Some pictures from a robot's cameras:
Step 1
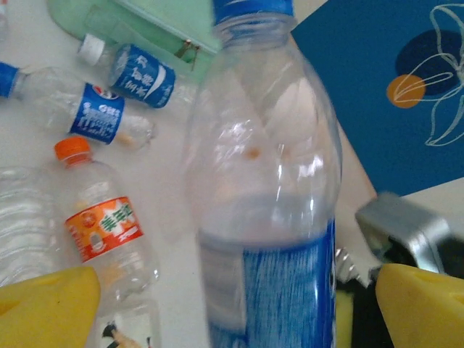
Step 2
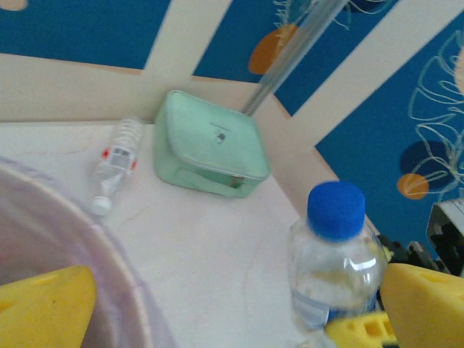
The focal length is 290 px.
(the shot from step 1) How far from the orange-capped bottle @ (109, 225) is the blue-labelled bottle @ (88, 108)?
about 4.7 inches
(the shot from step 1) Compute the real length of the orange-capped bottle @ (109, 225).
about 6.3 inches
